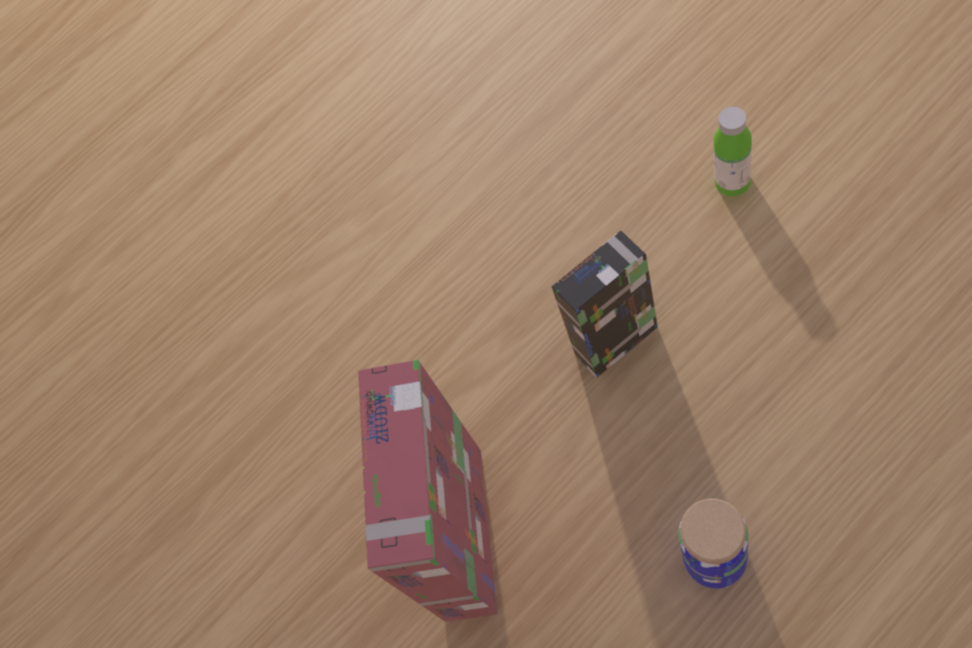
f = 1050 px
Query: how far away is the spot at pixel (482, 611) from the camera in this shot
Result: ~44.3 in.
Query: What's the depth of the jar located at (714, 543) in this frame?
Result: ~39.6 in.
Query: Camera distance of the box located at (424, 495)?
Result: ~36.5 in.
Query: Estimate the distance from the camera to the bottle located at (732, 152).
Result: ~47.8 in.
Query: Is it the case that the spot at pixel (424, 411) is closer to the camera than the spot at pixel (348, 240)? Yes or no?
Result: Yes.
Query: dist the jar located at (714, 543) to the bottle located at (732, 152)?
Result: ~18.2 in.
